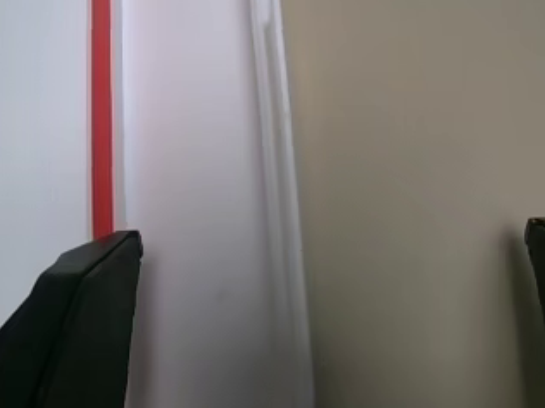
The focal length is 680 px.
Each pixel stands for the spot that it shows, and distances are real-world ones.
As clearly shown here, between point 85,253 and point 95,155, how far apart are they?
0.042 meters

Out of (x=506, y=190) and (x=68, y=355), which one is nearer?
(x=68, y=355)

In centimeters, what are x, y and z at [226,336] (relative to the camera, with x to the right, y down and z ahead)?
(-0.9, 2.6, 13.3)

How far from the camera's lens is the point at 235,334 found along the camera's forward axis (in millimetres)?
133

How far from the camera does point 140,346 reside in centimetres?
13.5

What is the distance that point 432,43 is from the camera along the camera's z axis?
0.494 ft

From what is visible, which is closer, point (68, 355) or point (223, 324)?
point (68, 355)

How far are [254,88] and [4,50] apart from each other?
0.195ft

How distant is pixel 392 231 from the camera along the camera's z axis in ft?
0.457

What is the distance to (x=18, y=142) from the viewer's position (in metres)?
0.150

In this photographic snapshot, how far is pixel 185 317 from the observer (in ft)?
0.443

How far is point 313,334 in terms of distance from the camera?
135 mm

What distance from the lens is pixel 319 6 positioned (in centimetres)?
15.7

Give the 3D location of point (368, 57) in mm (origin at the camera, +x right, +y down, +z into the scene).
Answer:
(21, -32, 152)

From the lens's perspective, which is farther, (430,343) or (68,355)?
(430,343)

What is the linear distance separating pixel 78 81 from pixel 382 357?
88mm

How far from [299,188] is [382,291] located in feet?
0.092

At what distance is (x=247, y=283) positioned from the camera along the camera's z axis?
13.5 centimetres

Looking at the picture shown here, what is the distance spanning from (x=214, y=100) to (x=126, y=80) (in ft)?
0.067

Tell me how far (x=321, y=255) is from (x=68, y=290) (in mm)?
58

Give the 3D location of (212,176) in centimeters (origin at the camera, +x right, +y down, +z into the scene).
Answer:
(-1.2, -0.6, 14.3)
